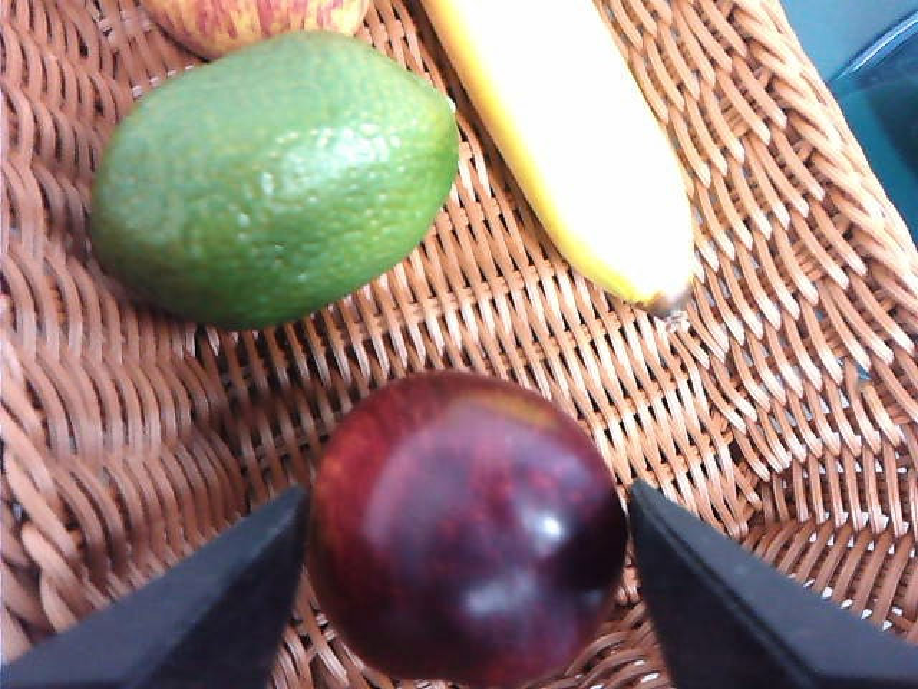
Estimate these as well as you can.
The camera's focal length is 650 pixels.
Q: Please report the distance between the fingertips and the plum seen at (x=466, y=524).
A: around 15 mm
